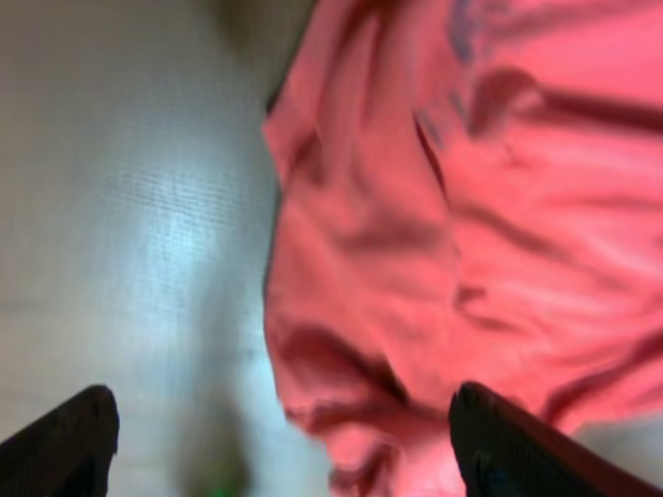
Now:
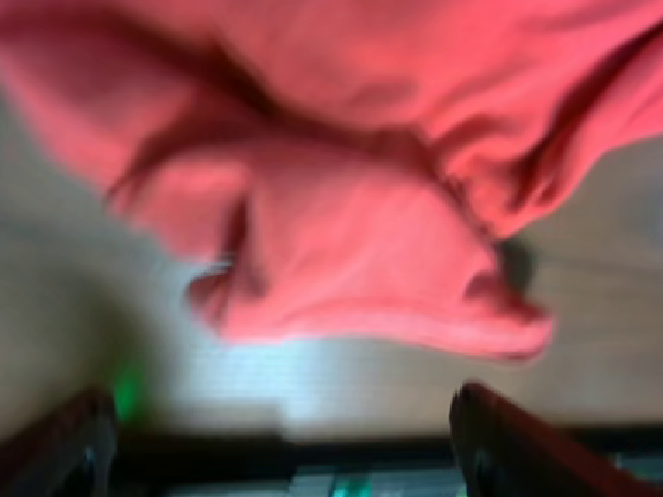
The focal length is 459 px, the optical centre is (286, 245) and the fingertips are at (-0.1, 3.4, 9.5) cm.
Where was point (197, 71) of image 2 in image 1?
[373, 379]
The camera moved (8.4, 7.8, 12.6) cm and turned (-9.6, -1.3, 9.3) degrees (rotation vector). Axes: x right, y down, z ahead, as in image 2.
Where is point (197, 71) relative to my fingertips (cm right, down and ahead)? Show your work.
In image 1: (373, 379)
Lens distortion: small
Corrected for the turn = (373, 379) rotated by (9.6, 1.3, -9.3) degrees = (395, 283)
Parallax in y = 283 − 71 = 212 px
Pixels from centre = 283 − 245 = 38 px
Depth = (focal length × move down − pixels from centre × move ahead) / parallax = (459 × 7.8 − 38 × 12.6) / 212 = (3580.2 − 478.8) / 212 = 3101.4 / 212 = 14.6 cm
Right of the camera = (x − centre x) × depth / focal length = (197 − 286) × 14.6 / 459 = -2.8 cm
Down from the camera = (y − centre y) × depth / focal length = (71 − 245) × 14.6 / 459 = -5.5 cm
Offset = (right, down, depth) − fingertips = (-2.8, -5.5, 14.6) − (-0.1, 3.4, 9.5) = (-2.7, -8.9, 5.1) cm
Would closing now pinch that exact spot? no
